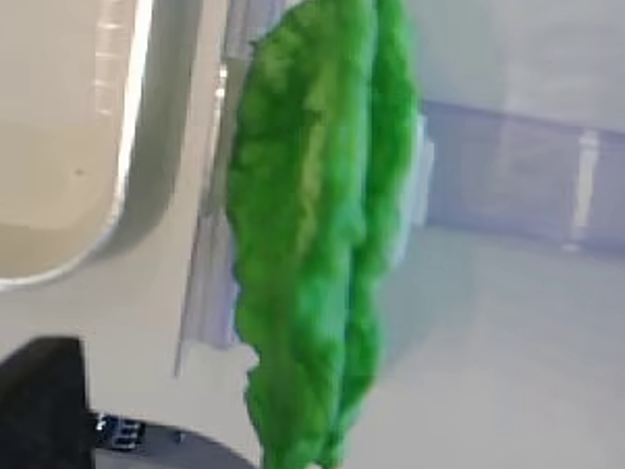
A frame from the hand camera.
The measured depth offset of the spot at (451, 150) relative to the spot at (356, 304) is 4 in.
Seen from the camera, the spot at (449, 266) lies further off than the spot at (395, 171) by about 4 in.
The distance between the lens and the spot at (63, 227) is 11 in.
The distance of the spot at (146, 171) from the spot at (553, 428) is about 5 in.
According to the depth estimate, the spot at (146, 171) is 11 in from the camera.
